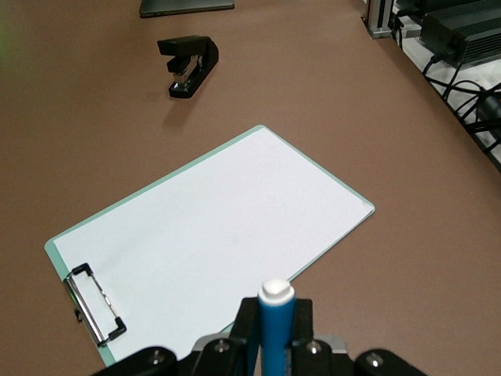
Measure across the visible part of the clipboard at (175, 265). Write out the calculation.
Real size ≈ 30.3 cm
Edges: (88, 313), (335, 178)
Apparent size = √((335 - 88)² + (313 - 178)²) = 281 px
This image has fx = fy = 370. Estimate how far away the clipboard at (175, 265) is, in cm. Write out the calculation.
Distance = focal length · real size / apparent size = 370 · 30.3 / 281 = 39.9 cm
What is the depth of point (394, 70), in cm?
64.4
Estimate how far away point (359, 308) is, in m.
0.348
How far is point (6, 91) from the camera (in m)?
0.614
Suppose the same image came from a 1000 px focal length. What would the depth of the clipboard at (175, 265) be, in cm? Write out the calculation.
Distance = focal length · real size / apparent size = 1000 · 30.3 / 281 = 107.8 cm
